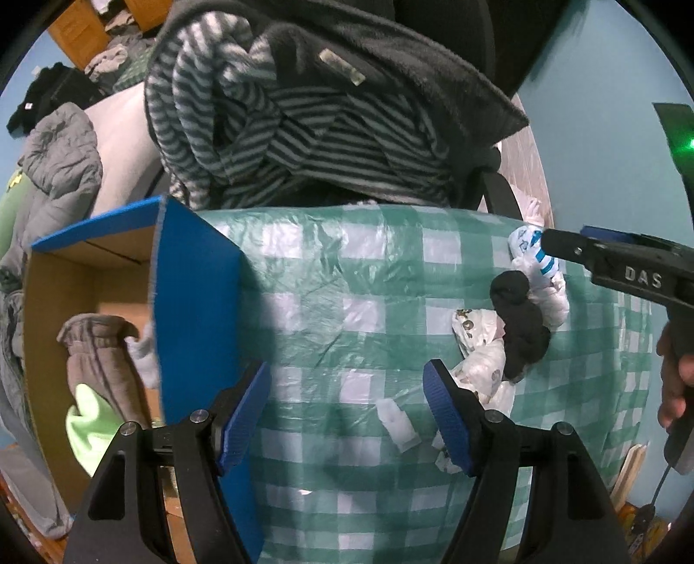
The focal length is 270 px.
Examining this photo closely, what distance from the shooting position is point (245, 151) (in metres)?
0.328

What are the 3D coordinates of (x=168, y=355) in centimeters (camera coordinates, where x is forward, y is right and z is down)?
(10.7, -8.7, 3.1)

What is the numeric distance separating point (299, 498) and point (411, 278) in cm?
22.5

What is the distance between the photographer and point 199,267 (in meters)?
0.145

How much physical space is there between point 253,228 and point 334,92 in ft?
0.757

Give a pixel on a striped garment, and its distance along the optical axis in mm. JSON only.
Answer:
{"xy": [269, 130], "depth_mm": 325}

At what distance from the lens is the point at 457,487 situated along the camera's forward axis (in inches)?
7.42

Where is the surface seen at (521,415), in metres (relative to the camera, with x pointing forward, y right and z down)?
(0.197, 0.170, 0.120)

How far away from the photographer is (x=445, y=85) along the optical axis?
0.212m

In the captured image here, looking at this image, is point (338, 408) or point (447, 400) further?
point (338, 408)

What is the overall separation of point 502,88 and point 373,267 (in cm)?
92.4

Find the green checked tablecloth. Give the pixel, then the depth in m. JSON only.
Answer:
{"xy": [330, 278], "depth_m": 0.216}

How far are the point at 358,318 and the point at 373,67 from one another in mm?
272

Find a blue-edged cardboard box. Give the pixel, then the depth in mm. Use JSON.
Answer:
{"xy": [195, 304], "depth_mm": 140}

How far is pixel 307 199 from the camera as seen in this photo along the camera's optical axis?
448mm

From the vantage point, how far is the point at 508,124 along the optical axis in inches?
9.49

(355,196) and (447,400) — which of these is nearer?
(447,400)

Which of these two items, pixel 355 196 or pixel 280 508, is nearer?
pixel 280 508

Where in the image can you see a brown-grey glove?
[100,356]

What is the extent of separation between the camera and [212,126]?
0.275m

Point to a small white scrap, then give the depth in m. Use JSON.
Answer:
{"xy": [399, 423], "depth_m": 0.199}

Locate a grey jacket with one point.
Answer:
[61, 148]

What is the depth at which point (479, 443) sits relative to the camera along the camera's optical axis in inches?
2.52
